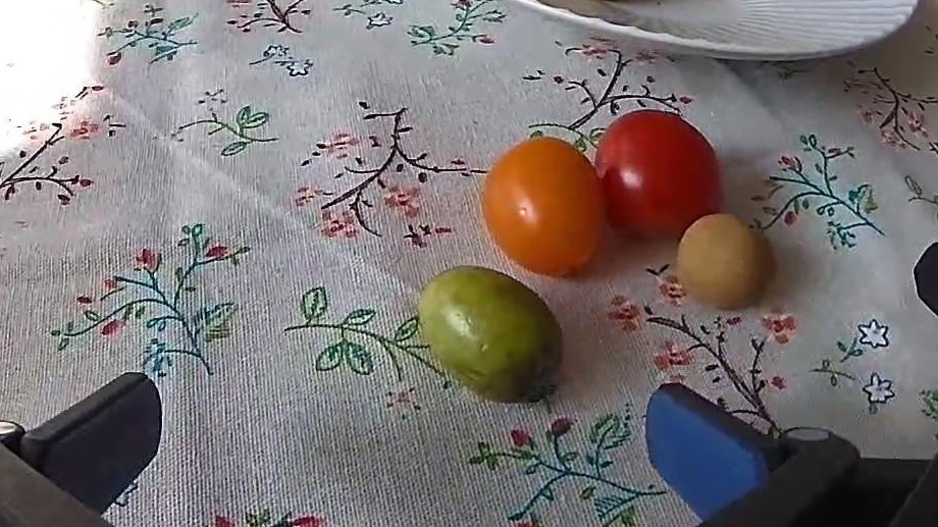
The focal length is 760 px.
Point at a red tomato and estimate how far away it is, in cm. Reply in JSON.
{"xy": [657, 163], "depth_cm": 19.7}
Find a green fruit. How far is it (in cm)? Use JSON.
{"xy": [491, 333], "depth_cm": 16.6}
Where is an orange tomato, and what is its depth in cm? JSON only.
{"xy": [542, 196], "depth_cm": 19.3}
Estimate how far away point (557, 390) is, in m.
0.179
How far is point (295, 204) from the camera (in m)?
0.219
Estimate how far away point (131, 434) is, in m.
0.117
